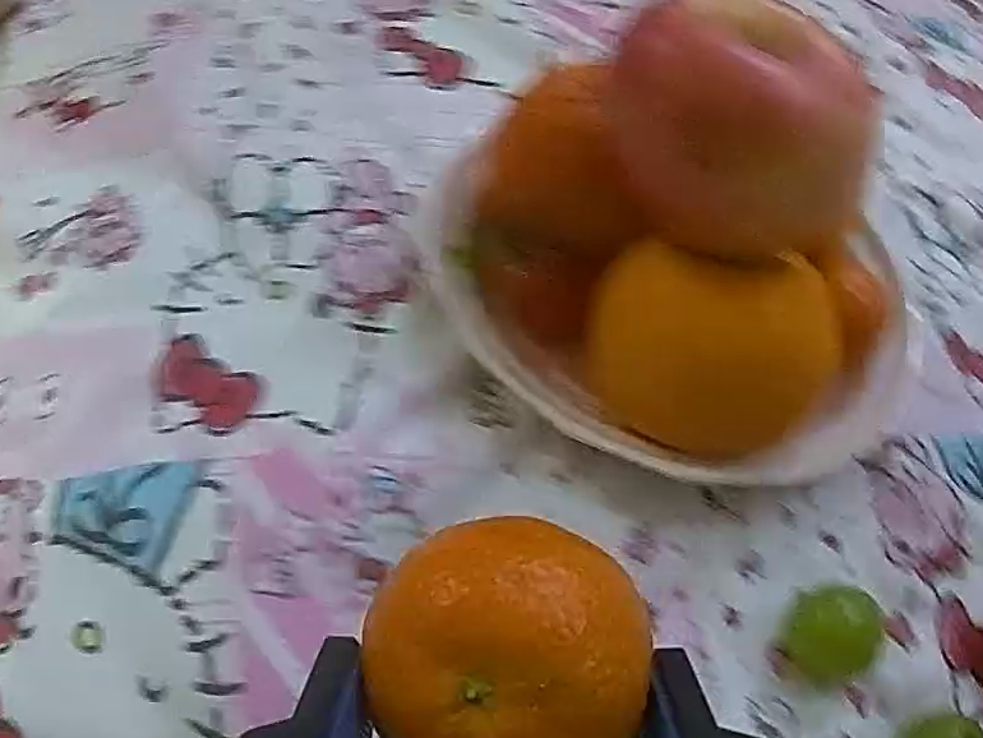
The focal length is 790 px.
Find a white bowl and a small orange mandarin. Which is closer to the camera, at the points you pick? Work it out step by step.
White bowl: at (866, 413), depth ≈ 26.7 cm
Small orange mandarin: at (507, 659), depth ≈ 10.1 cm
Depths: 10.1 < 26.7
Answer: small orange mandarin
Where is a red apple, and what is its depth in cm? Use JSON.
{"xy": [738, 119], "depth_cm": 17.2}
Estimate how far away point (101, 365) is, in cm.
25.1
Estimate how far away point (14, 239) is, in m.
0.264
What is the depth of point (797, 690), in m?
0.236
